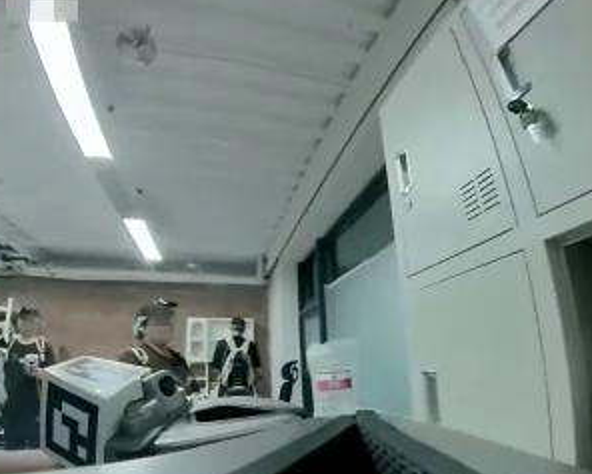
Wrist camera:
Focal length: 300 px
The nearer to the camera, of point (139, 455) and point (141, 105), is point (139, 455).
The z-distance from the camera to point (85, 197) is 2.9 meters.
Comparing point (235, 435) and point (297, 65), the smaller distance from the camera belongs to point (235, 435).
